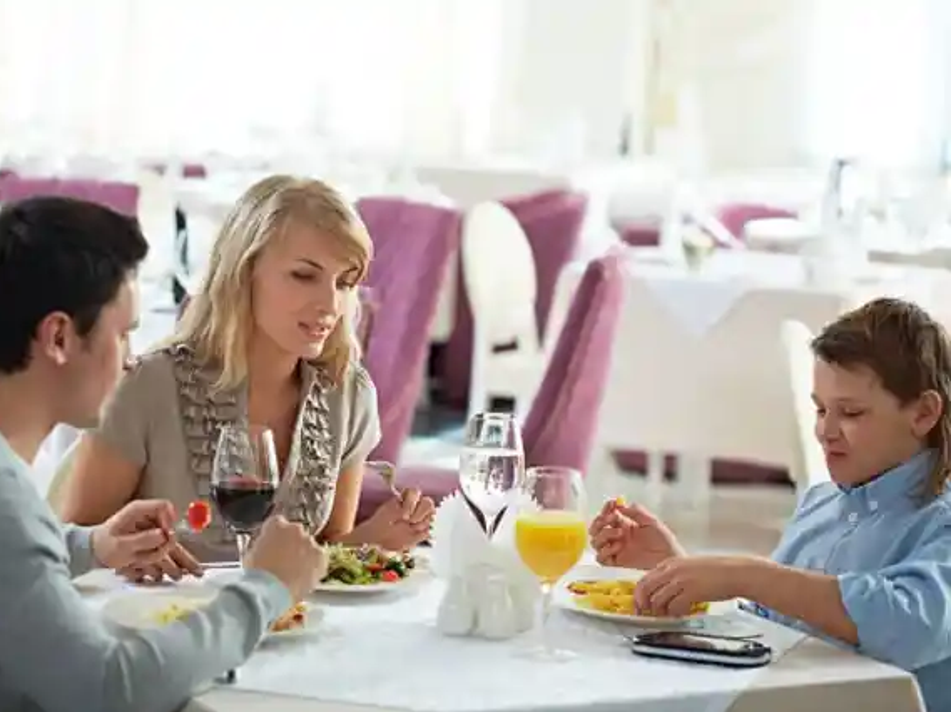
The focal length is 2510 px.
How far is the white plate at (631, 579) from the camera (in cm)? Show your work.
Endpoints: (556, 590), (719, 615)
True span ≈ 19.0 cm
Span in pixels = √((719 − 556)² + (615 − 590)²) = 165 px
Distance from the camera = focal length × true span ÷ span in pixels = 2510 × 19.0 ÷ 165 = 289.0 cm
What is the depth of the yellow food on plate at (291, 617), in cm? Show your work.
Endpoints: (271, 631), (305, 604)
True span ≈ 4.7 cm
Span in pixels = √((305 − 271)² + (631 − 604)²) = 43 px
Distance from the camera = focal length × true span ÷ span in pixels = 2510 × 4.7 ÷ 43 = 274.3 cm
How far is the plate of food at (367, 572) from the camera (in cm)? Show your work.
Endpoints: (328, 567), (416, 569)
True span ≈ 10.7 cm
Span in pixels = √((416 − 328)² + (569 − 567)²) = 88 px
Distance from the camera = focal length × true span ÷ span in pixels = 2510 × 10.7 ÷ 88 = 305.2 cm
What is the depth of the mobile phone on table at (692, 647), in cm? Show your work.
Endpoints: (630, 642), (772, 655)
True span ≈ 15.0 cm
Span in pixels = √((772 − 630)² + (655 − 642)²) = 143 px
Distance from the camera = focal length × true span ÷ span in pixels = 2510 × 15.0 ÷ 143 = 263.3 cm
